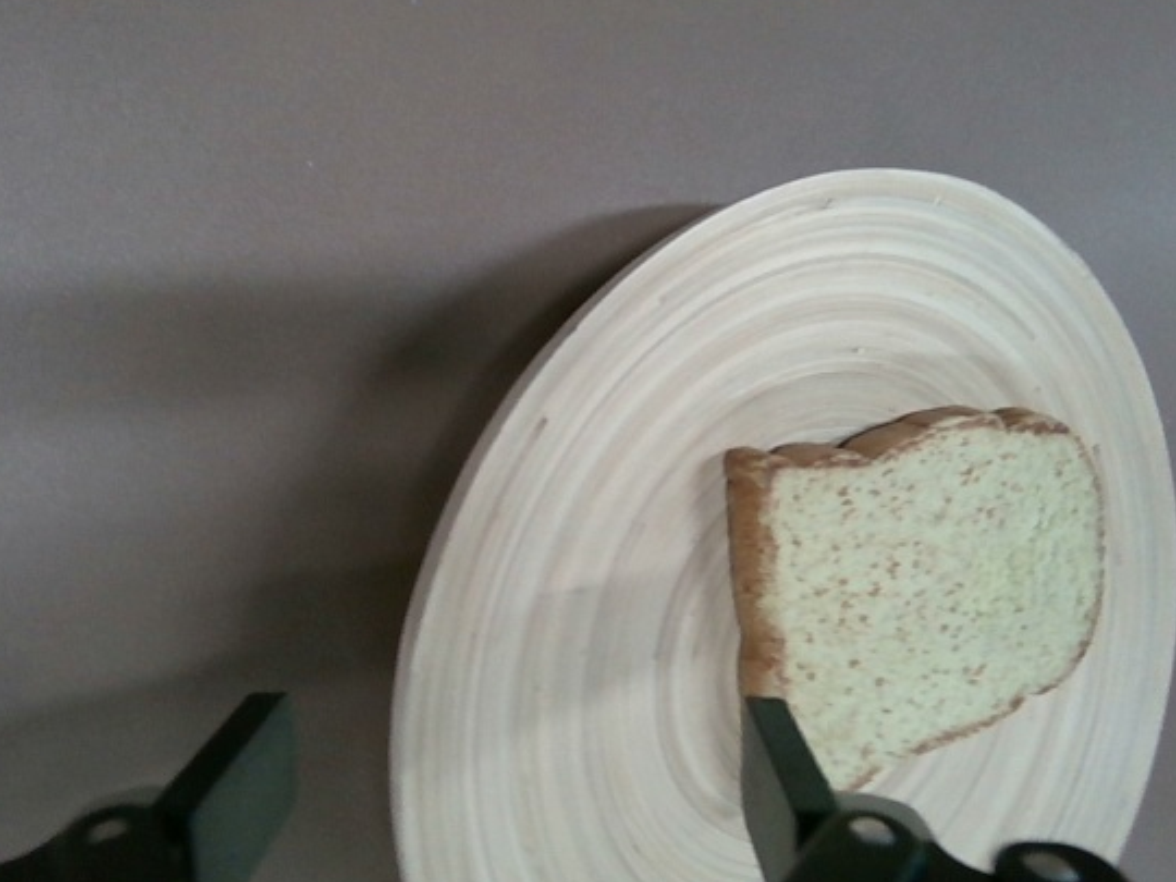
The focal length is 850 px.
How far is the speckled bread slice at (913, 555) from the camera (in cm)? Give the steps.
Physical size: about 11.0 cm
Edges: (887, 423), (951, 739)
Size in the image = sqrt((951 - 887)^2 + (739 - 423)^2) = 322 px
Distance from the camera = focal length * physical size / size in the image = 850 * 11.0 / 322 = 29.0 cm
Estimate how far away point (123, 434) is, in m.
0.197
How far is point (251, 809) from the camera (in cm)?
13.5
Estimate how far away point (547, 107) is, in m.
0.237
